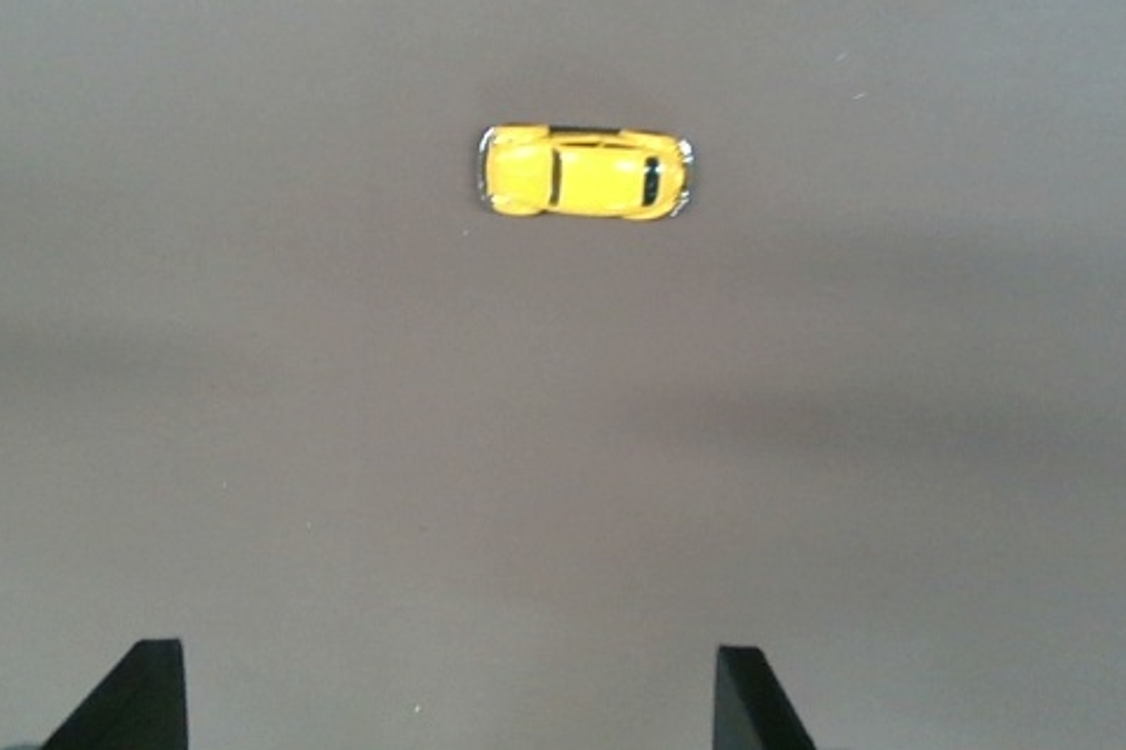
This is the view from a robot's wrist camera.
the car real width: 4.5 centimeters
the car longest dimension: 11.2 centimeters
